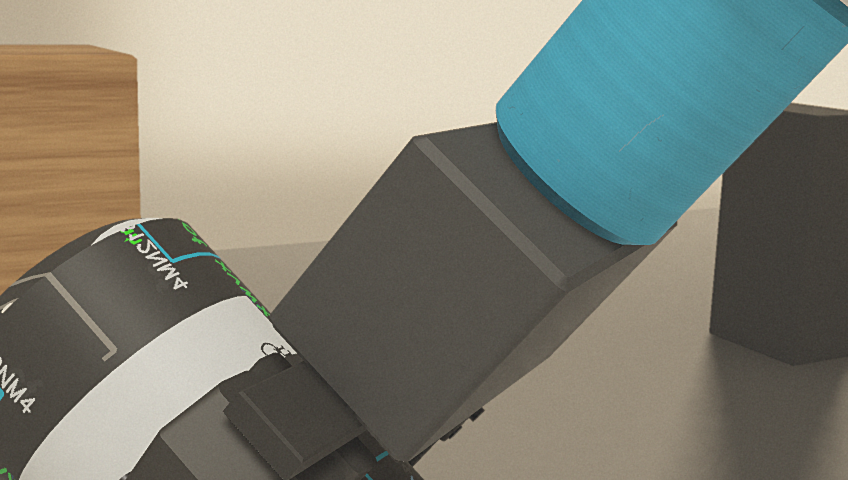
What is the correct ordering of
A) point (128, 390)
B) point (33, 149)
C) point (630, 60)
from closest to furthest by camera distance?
point (630, 60)
point (128, 390)
point (33, 149)

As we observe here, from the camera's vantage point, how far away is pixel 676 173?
8.03 inches

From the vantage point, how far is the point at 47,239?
45.21 inches

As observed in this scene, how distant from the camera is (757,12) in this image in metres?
0.189

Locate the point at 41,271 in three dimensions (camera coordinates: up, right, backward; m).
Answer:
(-0.007, -0.084, -0.255)

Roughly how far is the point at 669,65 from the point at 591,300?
0.061 m

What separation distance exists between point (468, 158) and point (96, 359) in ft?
0.322

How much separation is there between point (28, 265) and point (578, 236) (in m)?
1.027

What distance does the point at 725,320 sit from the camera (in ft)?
11.292

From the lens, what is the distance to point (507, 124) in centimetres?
21.3

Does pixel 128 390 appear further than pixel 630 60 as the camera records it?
Yes

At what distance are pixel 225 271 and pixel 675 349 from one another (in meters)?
3.175

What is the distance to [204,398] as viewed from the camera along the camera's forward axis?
7.89 inches

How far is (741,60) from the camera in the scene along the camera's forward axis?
19.2 centimetres

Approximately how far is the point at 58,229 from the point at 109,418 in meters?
0.956

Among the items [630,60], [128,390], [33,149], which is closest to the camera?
[630,60]

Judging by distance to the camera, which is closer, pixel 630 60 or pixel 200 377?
pixel 630 60

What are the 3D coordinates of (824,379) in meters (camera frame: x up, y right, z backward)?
(-0.374, 1.073, -3.119)

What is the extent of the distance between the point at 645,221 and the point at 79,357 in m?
0.122

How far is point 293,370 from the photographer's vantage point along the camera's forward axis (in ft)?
0.684

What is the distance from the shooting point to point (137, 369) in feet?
0.809

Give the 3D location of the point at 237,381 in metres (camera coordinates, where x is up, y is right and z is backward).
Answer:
(-0.025, -0.033, -0.206)
